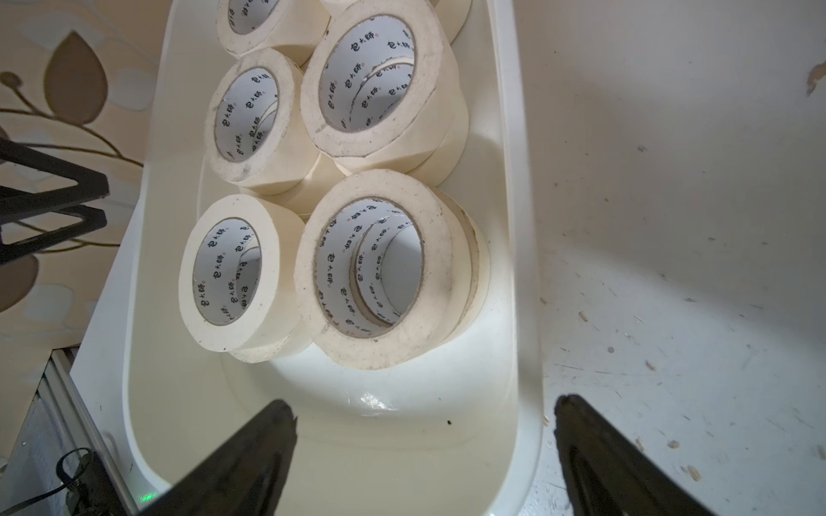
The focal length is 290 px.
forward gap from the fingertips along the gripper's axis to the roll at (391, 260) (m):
0.154
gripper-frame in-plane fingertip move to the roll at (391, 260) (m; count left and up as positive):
[0.026, -0.026]
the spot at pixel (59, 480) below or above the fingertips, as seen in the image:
below
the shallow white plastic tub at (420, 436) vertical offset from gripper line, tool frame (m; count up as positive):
-0.126
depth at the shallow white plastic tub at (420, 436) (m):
0.220
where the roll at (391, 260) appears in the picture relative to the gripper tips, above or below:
above
